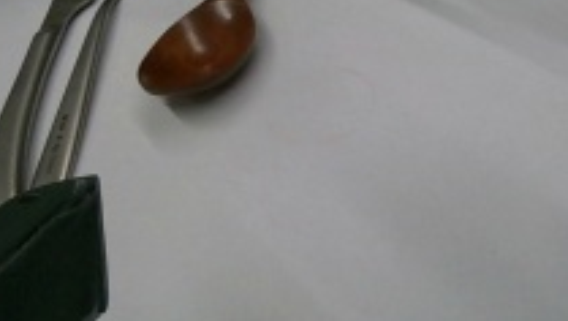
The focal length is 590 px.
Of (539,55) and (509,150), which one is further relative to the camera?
(539,55)

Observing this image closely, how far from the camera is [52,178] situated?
211 mm

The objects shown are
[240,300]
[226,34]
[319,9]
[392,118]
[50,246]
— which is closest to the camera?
[50,246]

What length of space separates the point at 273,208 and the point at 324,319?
0.136 ft

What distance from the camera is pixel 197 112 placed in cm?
22.1

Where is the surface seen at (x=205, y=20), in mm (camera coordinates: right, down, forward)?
(-30, -54, 229)

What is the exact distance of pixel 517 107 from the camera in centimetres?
18.4

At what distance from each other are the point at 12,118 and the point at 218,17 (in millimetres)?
91

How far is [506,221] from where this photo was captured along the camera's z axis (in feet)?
0.518

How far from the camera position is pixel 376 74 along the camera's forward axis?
0.212 metres

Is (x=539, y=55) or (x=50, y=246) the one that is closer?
(x=50, y=246)

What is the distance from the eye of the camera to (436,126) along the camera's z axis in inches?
7.39

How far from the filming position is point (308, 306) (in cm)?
15.6

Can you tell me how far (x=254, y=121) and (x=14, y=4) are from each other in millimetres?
180

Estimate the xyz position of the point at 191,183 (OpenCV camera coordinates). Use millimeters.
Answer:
(-30, 8, 197)

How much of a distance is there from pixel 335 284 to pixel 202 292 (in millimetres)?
38

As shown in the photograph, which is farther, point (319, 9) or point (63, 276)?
point (319, 9)

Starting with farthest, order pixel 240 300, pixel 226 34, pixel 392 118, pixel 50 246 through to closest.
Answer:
1. pixel 226 34
2. pixel 392 118
3. pixel 240 300
4. pixel 50 246

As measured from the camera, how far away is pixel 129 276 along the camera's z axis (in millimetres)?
177

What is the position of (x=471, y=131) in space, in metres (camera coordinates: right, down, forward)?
(0.059, -0.009, 0.182)

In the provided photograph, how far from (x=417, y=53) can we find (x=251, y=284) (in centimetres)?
10.6

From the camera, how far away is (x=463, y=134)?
0.183 meters

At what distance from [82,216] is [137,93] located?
0.163 metres
